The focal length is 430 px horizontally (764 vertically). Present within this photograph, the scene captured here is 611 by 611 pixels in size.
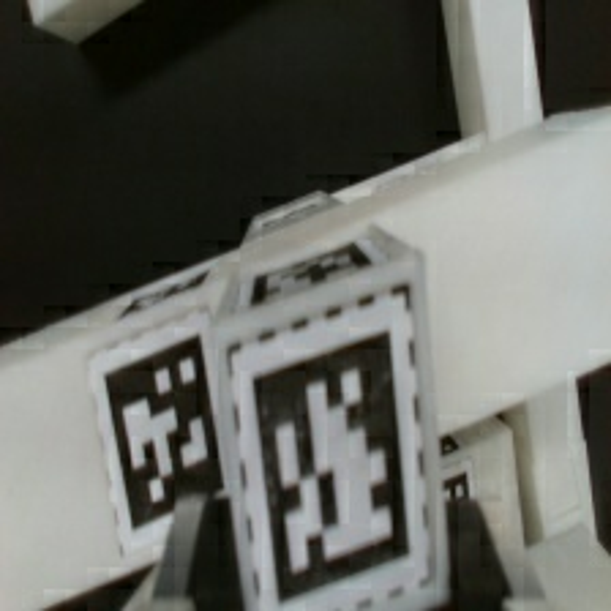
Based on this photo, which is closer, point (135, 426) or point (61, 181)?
point (135, 426)

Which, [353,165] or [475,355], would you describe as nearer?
[475,355]

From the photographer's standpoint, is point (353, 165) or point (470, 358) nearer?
point (470, 358)

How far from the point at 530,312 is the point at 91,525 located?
11.1 centimetres

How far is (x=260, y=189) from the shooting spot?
18.8 cm

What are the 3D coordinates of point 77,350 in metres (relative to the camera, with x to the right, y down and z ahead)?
(-0.055, 0.007, 0.102)

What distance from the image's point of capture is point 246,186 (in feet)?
0.617

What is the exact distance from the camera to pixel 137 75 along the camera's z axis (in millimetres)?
183

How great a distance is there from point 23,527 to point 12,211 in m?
0.116

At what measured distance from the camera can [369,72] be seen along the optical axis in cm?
18.3

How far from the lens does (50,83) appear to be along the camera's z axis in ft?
0.603

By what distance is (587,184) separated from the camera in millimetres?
102

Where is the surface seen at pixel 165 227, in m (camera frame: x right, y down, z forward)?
(-0.064, -0.018, 0.190)

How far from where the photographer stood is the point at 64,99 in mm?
185

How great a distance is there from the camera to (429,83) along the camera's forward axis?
0.600ft

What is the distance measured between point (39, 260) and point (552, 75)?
227 millimetres
